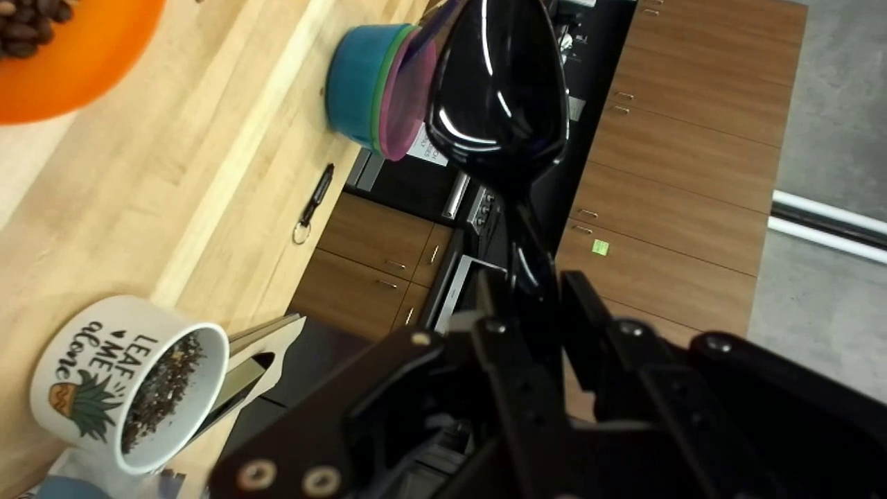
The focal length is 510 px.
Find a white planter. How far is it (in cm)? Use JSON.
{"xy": [104, 346], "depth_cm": 24.1}
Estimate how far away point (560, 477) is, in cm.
7.1
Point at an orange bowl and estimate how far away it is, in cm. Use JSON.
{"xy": [110, 70], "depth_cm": 17.9}
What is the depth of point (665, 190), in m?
2.24
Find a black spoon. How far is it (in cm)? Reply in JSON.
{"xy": [495, 83], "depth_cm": 16.6}
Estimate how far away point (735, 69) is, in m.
2.38
